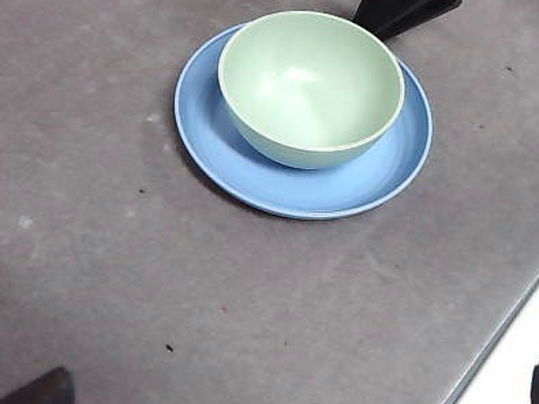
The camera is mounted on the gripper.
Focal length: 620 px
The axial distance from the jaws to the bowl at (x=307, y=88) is 41.9 cm.
